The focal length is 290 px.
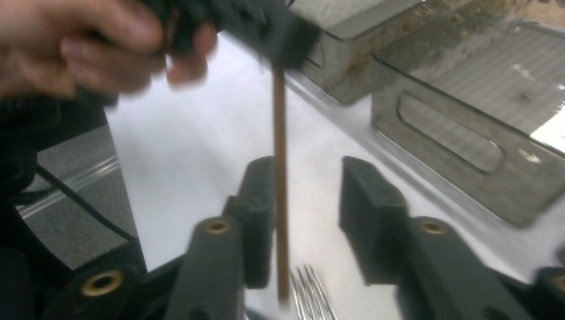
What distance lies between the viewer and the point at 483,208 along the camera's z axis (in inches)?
8.52

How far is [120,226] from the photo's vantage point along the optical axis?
3.497ft

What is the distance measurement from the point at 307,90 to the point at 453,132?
0.160 metres

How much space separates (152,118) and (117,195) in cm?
97.6

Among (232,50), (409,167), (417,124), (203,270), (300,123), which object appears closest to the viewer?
(203,270)

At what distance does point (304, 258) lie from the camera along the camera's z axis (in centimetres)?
21.6

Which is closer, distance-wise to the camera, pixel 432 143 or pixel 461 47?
pixel 432 143

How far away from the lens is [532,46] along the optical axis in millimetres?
320

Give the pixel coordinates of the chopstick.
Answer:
(280, 200)

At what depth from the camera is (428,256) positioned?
0.198ft

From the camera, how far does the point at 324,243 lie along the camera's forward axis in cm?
22.0

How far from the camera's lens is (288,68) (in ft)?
0.404

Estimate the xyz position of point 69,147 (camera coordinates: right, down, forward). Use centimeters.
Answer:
(-103.4, -6.2, 140.2)

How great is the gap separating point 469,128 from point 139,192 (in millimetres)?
285

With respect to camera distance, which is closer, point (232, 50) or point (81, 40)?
point (81, 40)

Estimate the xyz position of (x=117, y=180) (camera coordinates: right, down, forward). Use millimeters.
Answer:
(-693, 87, 1217)

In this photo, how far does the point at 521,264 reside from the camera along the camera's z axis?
0.620ft

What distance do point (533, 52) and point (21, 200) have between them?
64.80 inches
